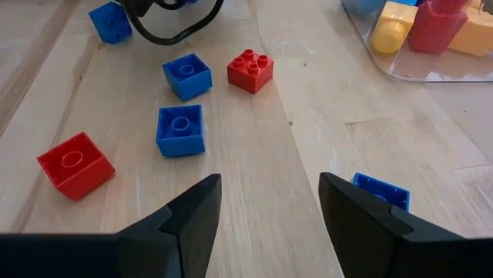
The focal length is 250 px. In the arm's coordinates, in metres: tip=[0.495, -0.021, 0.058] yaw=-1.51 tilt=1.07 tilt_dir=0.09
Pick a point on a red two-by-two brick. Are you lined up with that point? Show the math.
Red two-by-two brick: pixel (250, 69)
Going straight down, the gripper lands at: (268, 233)
Error right in the image: about -0.010 m
Error up in the image: about 0.134 m
Image right, in the arm's axes = (cos(yaw), sin(yaw)) = (cos(-1.51), sin(-1.51)) = (0.061, -0.998)
Image up, in the arm's axes = (-sin(yaw), cos(yaw)) = (0.998, 0.061)
Move = error right * image right + error up * image up = -0.010 * (0.061, -0.998) + 0.134 * (0.998, 0.061) = (0.133, 0.018) m
Goal = tip + move = (0.495, -0.021) + (0.133, 0.018) = (0.628, -0.003) m
Length of the move = sqrt(0.133^2 + 0.018^2) = 0.134 m
Lined up (within 0.02 m)? 0.134 >= 0.02, so no
